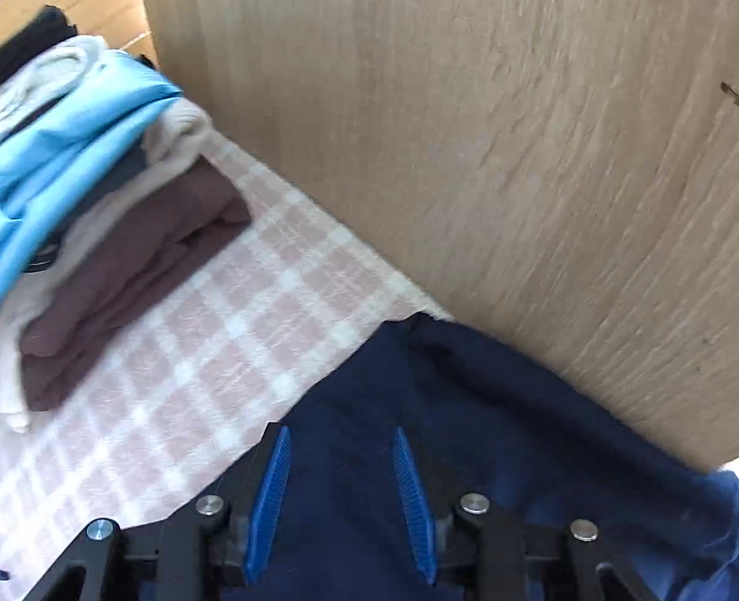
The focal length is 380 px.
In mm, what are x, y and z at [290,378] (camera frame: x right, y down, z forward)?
(-35, 35, 164)

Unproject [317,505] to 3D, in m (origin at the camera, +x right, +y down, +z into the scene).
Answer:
(-0.020, 0.081, 0.132)

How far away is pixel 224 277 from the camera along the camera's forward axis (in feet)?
0.640

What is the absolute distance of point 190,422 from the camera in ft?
0.517

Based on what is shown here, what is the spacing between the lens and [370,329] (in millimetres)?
170

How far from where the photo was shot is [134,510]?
0.450 ft

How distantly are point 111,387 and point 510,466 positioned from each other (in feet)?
0.674

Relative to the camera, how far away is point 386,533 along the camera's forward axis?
4.98 inches

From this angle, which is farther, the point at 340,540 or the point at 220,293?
the point at 220,293

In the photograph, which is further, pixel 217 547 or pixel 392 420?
pixel 392 420

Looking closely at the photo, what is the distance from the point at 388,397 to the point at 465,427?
0.034m

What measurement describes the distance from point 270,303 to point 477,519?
146mm

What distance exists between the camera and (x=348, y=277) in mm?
185

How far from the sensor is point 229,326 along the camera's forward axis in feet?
0.591

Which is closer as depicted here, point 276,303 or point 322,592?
point 322,592

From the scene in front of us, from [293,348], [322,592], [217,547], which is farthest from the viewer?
[293,348]

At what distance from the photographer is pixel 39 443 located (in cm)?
15.8

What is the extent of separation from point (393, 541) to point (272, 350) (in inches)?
3.98

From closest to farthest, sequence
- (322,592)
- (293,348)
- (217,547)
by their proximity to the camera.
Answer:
(217,547) < (322,592) < (293,348)

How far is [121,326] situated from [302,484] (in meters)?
0.144

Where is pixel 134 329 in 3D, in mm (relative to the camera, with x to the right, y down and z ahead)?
(-137, 15, 188)

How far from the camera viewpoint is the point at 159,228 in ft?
0.576

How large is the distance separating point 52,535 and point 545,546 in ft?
0.823
